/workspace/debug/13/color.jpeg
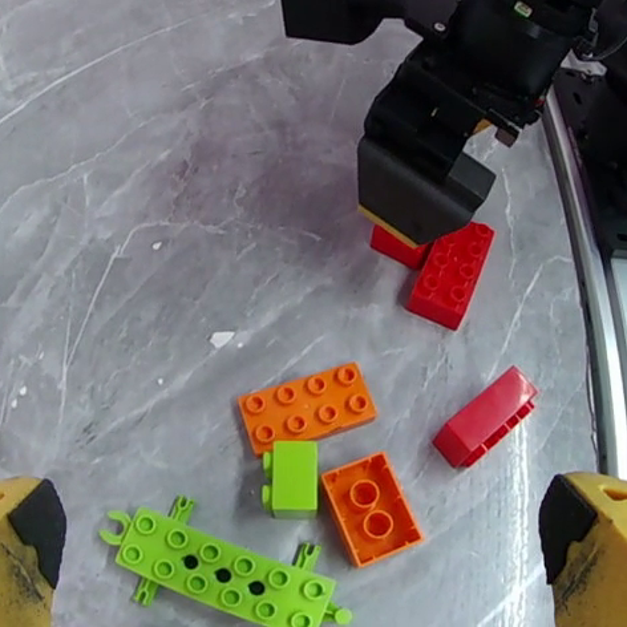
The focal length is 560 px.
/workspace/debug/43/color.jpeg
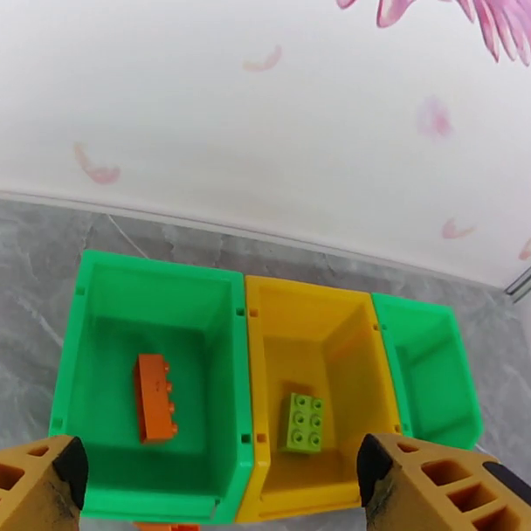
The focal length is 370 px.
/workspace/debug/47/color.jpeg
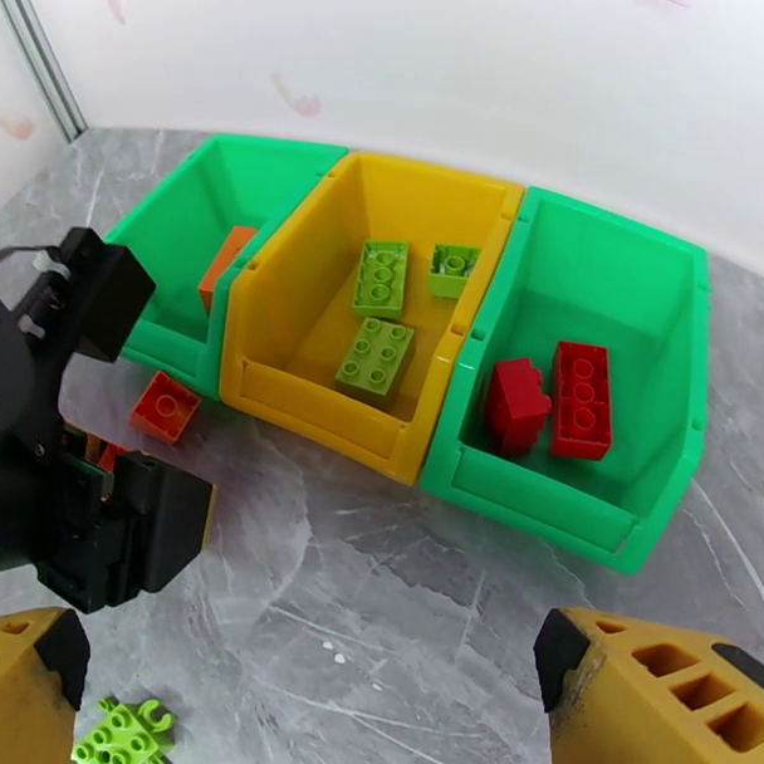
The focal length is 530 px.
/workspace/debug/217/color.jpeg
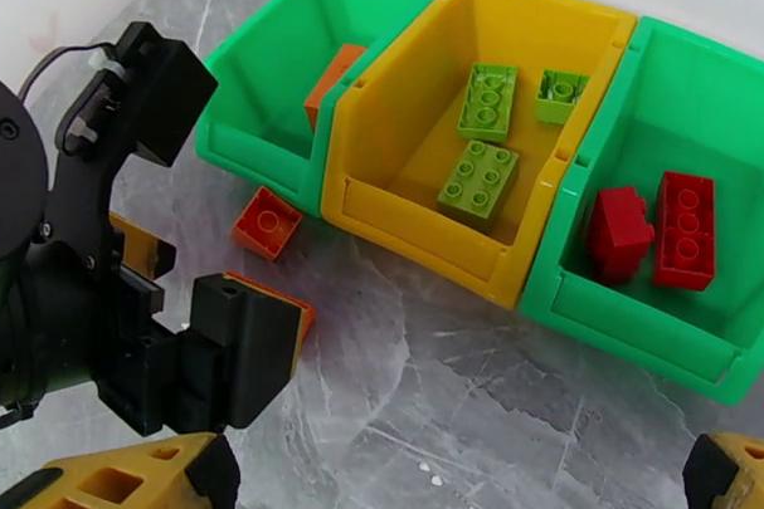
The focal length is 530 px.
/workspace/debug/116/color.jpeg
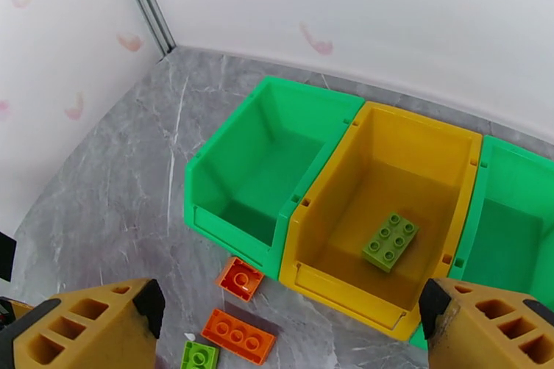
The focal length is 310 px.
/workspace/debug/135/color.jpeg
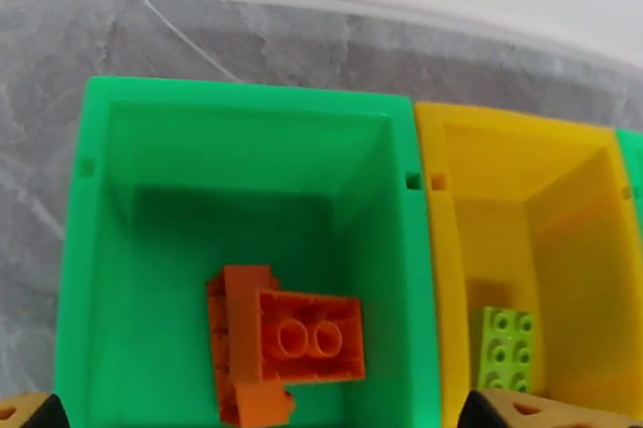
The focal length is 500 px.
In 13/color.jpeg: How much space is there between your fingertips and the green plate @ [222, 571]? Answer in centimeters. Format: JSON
{"answer_cm": 16.4}

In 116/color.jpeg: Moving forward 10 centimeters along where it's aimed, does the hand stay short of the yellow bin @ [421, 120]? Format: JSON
{"answer": true}

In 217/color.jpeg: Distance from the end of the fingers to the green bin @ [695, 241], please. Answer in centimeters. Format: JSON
{"answer_cm": 22.3}

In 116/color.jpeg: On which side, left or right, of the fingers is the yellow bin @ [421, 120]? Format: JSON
{"answer": "right"}

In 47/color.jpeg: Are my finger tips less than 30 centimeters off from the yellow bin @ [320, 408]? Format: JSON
{"answer": true}

